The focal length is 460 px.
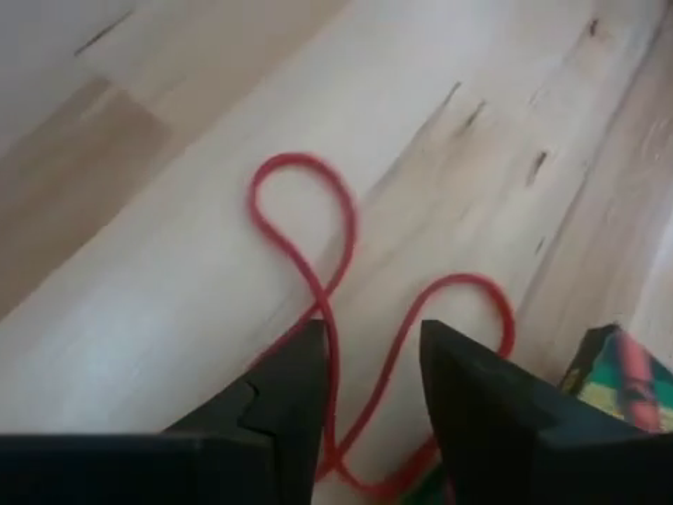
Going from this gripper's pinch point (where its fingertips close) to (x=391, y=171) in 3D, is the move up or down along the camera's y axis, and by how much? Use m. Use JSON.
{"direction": "up", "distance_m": 0.039}

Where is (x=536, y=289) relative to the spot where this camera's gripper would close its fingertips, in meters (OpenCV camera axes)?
(0.039, -0.011, 0.002)

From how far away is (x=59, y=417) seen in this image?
0.258ft

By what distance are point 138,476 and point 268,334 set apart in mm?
57

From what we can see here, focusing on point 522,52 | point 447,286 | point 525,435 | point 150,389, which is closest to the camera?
point 525,435

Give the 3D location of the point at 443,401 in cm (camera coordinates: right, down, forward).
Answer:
(2.1, 3.0, 9.0)

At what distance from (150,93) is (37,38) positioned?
1.00 inches

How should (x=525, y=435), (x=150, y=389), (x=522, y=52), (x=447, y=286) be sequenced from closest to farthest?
(x=525, y=435) < (x=150, y=389) < (x=447, y=286) < (x=522, y=52)

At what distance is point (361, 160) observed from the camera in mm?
108

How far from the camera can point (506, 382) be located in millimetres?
73

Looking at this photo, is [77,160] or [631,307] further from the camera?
[631,307]

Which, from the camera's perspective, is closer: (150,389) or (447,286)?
(150,389)

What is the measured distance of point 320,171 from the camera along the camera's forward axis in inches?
4.12

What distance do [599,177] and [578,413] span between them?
0.087 metres

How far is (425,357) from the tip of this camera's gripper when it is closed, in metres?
0.014

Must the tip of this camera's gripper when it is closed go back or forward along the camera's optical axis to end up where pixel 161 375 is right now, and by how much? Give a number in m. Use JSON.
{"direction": "back", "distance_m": 0.025}

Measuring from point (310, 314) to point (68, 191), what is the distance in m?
0.054

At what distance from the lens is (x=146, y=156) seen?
0.095 m

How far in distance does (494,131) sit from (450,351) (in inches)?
2.54

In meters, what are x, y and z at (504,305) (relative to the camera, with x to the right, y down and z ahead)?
(0.039, 0.012, 0.107)

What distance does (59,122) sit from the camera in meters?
0.092

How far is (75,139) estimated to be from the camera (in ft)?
0.301

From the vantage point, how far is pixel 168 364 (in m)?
0.085

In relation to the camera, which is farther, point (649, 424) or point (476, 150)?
point (476, 150)

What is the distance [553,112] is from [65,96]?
0.404 ft

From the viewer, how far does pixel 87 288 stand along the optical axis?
0.278ft

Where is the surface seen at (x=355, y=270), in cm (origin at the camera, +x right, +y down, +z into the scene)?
(0.4, 0.4, 10.1)
